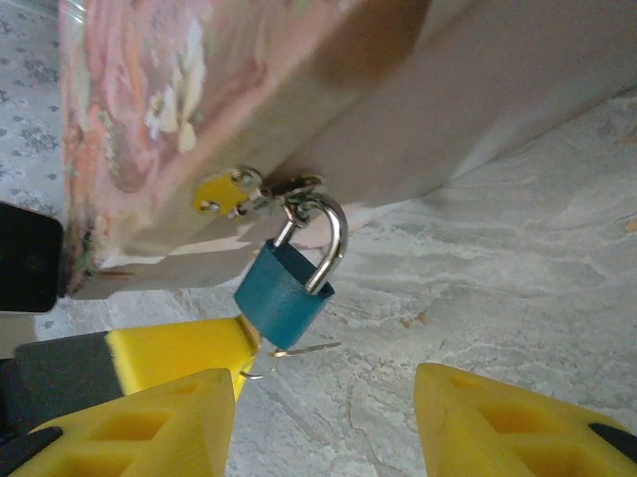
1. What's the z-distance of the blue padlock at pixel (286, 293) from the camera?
Approximately 0.105 m.
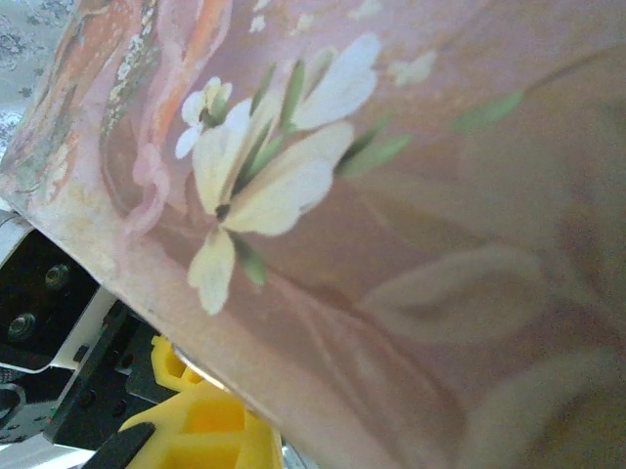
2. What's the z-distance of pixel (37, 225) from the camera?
Approximately 0.113 m.
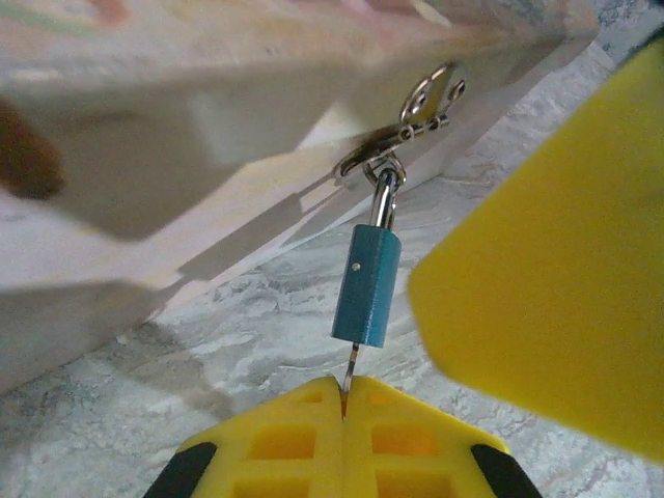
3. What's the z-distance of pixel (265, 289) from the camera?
Approximately 0.129 m.
